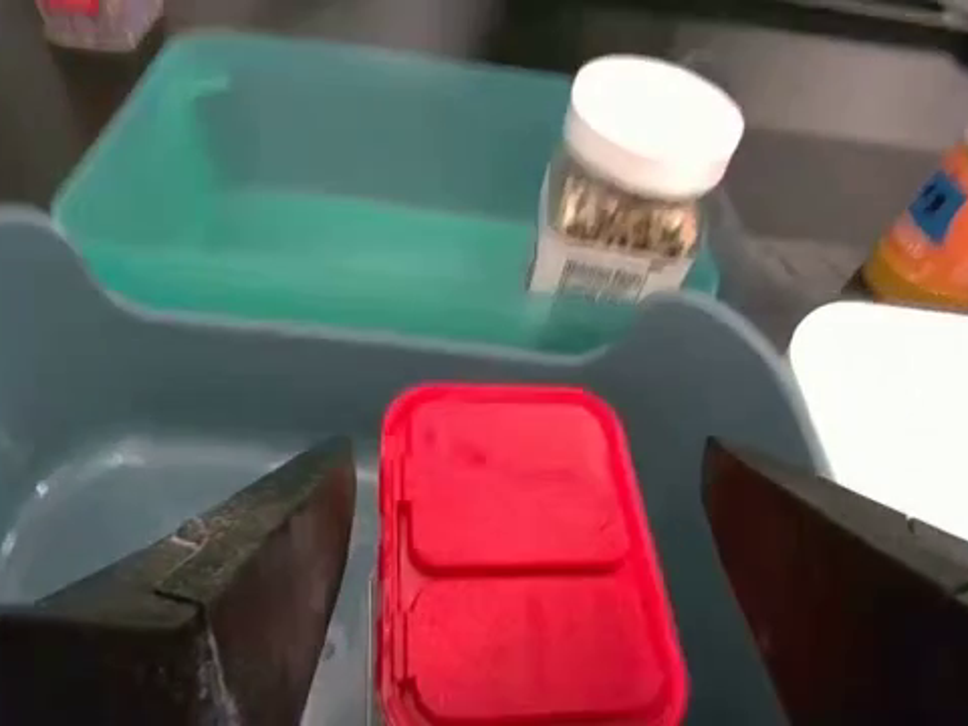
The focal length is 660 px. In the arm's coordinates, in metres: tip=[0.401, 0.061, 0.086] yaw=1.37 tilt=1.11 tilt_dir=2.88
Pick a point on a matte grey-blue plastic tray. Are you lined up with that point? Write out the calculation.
Matte grey-blue plastic tray: at (23, 384)
Going straight down, the gripper lands at: (482, 655)
Gap right in the picture ≈ -0.125 m
Gap up in the picture ≈ 0.050 m
Picture right, in the arm's axes = (cos(yaw), sin(yaw)) = (cos(1.37), sin(1.37)) = (0.199, 0.980)
Picture up, in the arm's axes = (-sin(yaw), cos(yaw)) = (-0.980, 0.199)
Move = gap right * picture right + gap up * picture up = -0.125 * (0.199, 0.980) + 0.050 * (-0.980, 0.199) = (-0.074, -0.113) m
Goal = tip + move = (0.401, 0.061) + (-0.074, -0.113) = (0.327, -0.052) m
Distance to move = sqrt((-0.074)^2 + (-0.113)^2) = 0.135 m
Lined up (within 0.02 m)? 0.135 >= 0.02, so no
